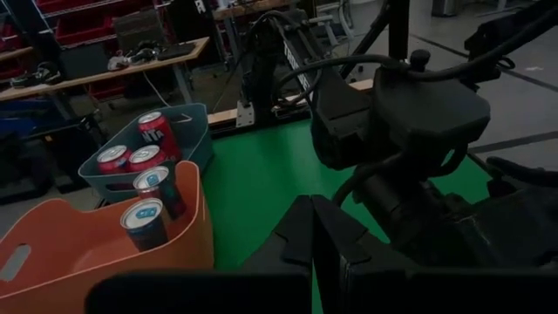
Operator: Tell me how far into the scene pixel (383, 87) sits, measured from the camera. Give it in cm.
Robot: Pixel (383, 87) appears at a camera distance of 19.2 cm.
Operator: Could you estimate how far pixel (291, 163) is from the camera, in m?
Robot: From where the picture was taken, pixel (291, 163) is about 0.603 m away.
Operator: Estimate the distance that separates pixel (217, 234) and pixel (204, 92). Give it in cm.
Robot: Going straight from pixel (217, 234) to pixel (204, 92) covers 311.6 cm.
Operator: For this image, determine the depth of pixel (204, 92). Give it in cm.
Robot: The distance from the camera to pixel (204, 92) is 334.1 cm.
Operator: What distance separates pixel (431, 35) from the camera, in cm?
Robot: Pixel (431, 35) is at a depth of 366.2 cm.
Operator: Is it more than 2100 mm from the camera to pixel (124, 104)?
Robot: yes
